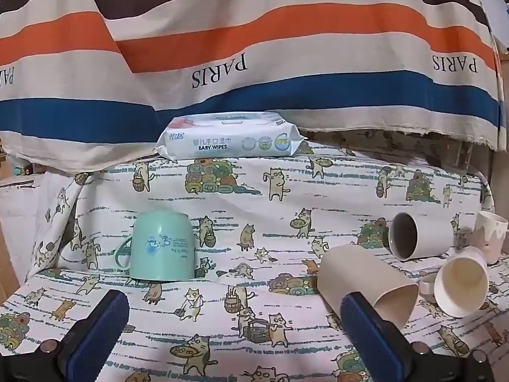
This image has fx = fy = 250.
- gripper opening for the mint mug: 9 centimeters.
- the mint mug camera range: 30 centimeters.
